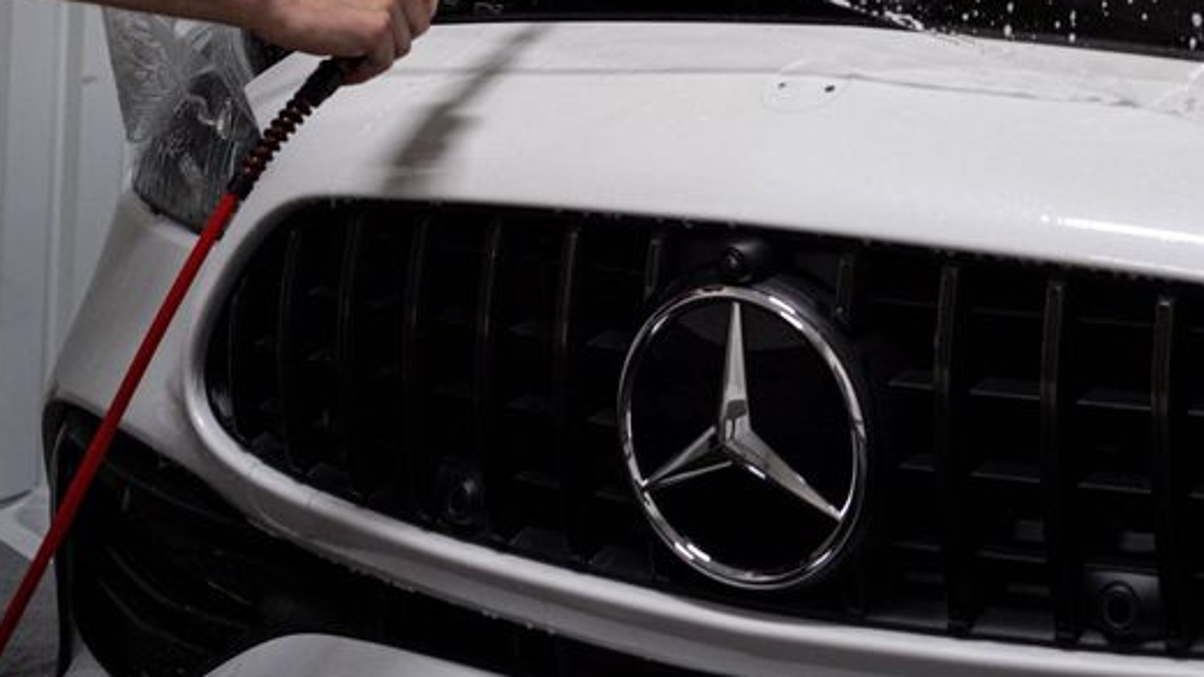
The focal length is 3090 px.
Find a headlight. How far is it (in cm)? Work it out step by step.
Pixel: (195, 151)
Endpoints: (162, 213), (229, 84)
Size in the image = sqrt((229 - 162)^2 + (213 - 84)^2) = 145 px
Physical size: about 11.7 cm
Depth = focal length * physical size / size in the image = 3090 * 11.7 / 145 = 249.3 cm
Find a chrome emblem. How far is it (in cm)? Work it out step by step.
Pixel: (745, 435)
Endpoints: (701, 287), (786, 588)
Size in the image = sqrt((786 - 701)^2 + (588 - 287)^2) = 313 px
Physical size: about 20.6 cm
Depth = focal length * physical size / size in the image = 3090 * 20.6 / 313 = 203.4 cm
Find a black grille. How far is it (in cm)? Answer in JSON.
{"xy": [971, 433], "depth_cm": 200.1}
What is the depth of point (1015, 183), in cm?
195.0
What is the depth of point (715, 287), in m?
2.032
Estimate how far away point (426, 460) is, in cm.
222.8
